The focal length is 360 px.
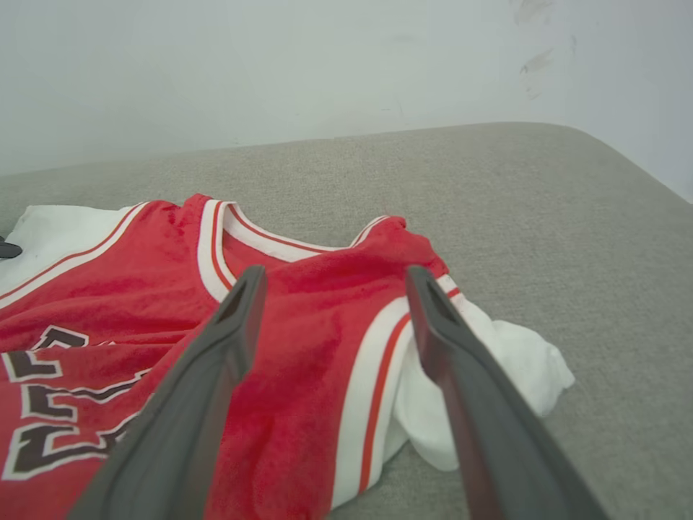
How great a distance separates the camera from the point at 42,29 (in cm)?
44.3

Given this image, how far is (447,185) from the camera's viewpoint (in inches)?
12.42

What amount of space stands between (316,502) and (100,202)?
323 mm

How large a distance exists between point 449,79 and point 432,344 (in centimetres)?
56.9

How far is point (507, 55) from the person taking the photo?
1.748ft

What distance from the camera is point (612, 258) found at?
24.5cm

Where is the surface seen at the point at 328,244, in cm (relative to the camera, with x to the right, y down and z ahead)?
(-1.3, -1.2, 25.9)

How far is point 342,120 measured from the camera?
0.572 m

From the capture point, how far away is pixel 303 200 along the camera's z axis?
30.5 cm

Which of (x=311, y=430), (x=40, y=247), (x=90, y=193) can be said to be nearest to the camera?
(x=311, y=430)

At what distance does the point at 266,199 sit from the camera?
1.007 ft

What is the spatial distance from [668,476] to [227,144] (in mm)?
617

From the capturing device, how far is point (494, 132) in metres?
0.404

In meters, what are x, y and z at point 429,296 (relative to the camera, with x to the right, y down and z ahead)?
(0.022, 0.009, 0.094)

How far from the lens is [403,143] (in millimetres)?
393

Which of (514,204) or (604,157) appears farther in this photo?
(604,157)

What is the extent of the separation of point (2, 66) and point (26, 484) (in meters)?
0.649

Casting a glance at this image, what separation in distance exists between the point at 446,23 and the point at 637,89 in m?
0.360

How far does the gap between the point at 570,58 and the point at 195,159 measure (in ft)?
1.890

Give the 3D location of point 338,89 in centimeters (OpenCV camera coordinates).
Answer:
(-1.3, -26.4, 54.0)

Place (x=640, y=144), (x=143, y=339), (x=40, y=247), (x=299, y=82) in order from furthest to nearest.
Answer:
(x=640, y=144)
(x=299, y=82)
(x=40, y=247)
(x=143, y=339)

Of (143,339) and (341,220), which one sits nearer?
(143,339)

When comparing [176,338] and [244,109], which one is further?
[244,109]
